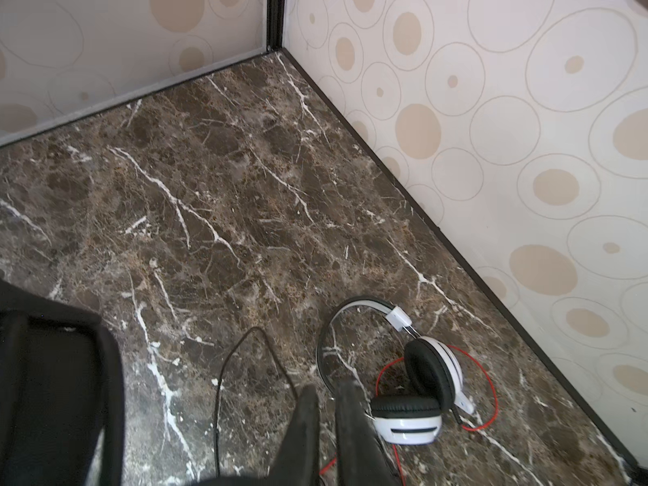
Is the point at <237, 125> more distant from the camera than 40 inches? -> No
Estimate depth: the point at <559, 60>. Report lengths in inches. -> Approximately 13.1 inches
Tell me the distance between the camera and the point at <353, 85>. Report lengths in inches. -> Approximately 23.6 inches
